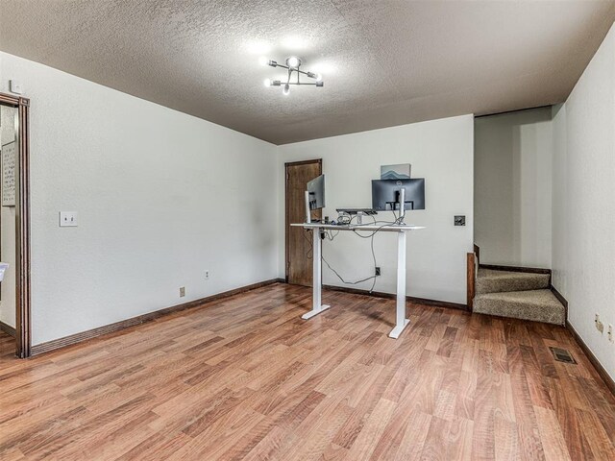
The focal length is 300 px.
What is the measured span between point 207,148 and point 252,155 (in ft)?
2.88

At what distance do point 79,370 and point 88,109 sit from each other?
2229 mm

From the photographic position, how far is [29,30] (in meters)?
2.00

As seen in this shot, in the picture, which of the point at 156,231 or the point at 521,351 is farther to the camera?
the point at 156,231

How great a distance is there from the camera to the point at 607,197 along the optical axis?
2.02 m

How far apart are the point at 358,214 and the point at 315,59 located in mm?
1588

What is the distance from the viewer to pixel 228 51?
2254 millimetres

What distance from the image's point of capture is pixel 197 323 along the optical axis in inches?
127

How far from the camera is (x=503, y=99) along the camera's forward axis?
3148 millimetres

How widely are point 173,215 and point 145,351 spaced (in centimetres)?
158

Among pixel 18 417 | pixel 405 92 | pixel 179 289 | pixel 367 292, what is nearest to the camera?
pixel 18 417

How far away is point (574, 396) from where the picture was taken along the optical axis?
189 centimetres

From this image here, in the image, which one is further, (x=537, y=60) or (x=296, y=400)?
(x=537, y=60)

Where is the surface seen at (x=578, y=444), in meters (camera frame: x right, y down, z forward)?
(1.33, 1.05, 1.50)

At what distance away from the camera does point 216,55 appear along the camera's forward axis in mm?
2305

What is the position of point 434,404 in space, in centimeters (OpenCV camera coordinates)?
(76, 104, 182)

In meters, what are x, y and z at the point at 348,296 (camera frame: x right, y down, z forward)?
(0.58, 0.94, 4.34)

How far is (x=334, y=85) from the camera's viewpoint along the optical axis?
2861 millimetres

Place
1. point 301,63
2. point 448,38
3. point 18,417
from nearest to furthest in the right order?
point 18,417
point 448,38
point 301,63

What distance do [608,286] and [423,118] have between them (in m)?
2.59

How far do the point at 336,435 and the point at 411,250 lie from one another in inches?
115

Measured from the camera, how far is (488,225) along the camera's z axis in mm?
4371

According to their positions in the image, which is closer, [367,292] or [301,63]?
[301,63]
